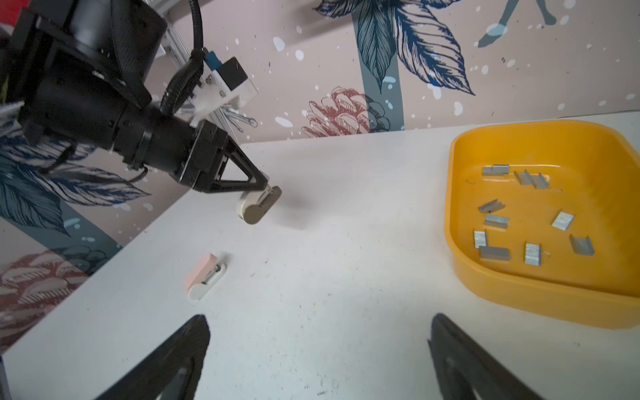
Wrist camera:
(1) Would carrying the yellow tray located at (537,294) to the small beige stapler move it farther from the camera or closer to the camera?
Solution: farther
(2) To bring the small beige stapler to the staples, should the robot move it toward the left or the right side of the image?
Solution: right
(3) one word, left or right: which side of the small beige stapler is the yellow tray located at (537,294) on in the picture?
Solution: right
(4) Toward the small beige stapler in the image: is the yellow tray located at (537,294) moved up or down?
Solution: up
